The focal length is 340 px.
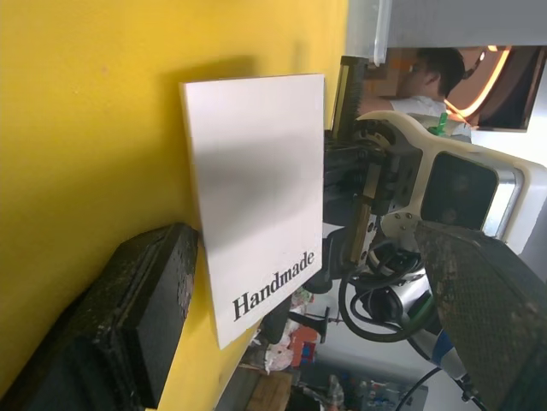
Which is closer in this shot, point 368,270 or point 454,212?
point 454,212

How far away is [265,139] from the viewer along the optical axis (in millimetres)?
98

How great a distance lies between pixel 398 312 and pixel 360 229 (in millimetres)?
188

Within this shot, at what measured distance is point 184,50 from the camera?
0.281ft

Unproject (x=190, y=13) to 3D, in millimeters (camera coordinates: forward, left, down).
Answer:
(85, 20, -48)

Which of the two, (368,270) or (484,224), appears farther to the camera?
(368,270)

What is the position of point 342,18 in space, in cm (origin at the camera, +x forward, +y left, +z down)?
(32.9, -7.2, -18.0)

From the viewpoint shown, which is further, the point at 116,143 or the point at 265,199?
the point at 265,199

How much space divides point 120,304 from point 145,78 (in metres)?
0.048

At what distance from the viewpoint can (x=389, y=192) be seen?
0.167 metres

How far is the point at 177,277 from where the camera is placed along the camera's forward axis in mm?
78

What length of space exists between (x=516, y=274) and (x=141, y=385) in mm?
76

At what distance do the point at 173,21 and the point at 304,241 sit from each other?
0.275 ft

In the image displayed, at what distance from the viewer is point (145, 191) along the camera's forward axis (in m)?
0.080

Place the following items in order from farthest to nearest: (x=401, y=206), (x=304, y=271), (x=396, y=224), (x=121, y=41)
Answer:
1. (x=396, y=224)
2. (x=401, y=206)
3. (x=304, y=271)
4. (x=121, y=41)

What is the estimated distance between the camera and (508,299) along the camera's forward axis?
62mm

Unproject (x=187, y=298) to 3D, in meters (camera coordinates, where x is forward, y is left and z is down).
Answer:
(0.088, 0.021, 0.025)

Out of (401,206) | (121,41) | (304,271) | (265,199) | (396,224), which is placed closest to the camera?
(121,41)

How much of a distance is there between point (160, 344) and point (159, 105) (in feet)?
0.175

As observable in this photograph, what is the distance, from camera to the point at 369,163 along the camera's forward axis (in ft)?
0.556

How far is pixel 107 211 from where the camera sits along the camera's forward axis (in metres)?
0.070

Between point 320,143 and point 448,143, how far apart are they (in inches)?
3.41

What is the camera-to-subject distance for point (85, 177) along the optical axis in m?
0.065
